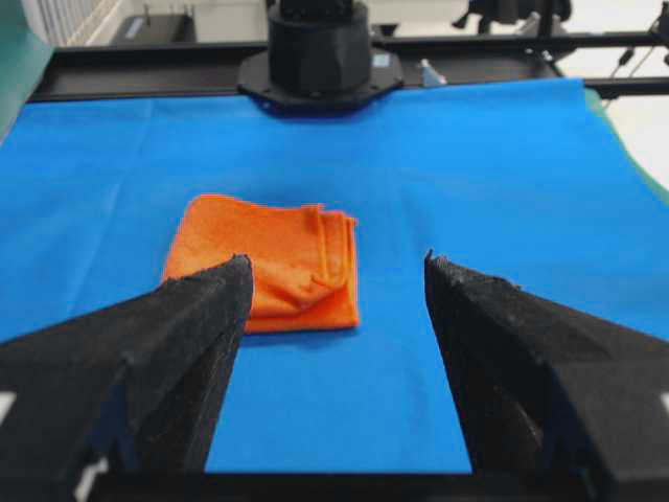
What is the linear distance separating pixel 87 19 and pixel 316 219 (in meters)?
3.330

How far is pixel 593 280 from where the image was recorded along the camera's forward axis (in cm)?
53.3

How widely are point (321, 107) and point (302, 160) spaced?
0.114 metres

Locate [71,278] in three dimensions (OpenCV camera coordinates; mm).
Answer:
(-208, 26, 550)

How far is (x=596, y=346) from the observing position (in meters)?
0.088

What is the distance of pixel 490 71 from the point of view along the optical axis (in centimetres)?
91.2

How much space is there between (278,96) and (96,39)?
314.4 cm

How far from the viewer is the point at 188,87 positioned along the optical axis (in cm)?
89.1

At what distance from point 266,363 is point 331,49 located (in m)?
0.448

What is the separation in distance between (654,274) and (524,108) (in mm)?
315

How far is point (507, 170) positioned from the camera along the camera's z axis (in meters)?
0.676

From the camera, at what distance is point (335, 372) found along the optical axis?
46.1 centimetres

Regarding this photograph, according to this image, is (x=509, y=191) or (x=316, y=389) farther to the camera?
(x=509, y=191)

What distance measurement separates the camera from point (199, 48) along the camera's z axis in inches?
38.27

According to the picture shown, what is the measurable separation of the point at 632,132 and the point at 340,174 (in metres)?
0.351

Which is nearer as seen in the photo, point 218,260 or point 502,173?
point 218,260

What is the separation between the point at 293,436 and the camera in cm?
41.9

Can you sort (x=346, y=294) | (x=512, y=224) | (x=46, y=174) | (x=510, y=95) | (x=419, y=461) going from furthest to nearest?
1. (x=510, y=95)
2. (x=46, y=174)
3. (x=512, y=224)
4. (x=346, y=294)
5. (x=419, y=461)

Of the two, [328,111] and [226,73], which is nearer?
[328,111]

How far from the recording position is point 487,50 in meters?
0.968

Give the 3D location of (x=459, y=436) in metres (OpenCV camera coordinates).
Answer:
(0.085, 0.119, 0.416)

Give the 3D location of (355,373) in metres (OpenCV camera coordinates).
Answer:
(0.023, 0.088, 0.460)

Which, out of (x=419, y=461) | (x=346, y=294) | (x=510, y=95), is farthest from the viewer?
(x=510, y=95)
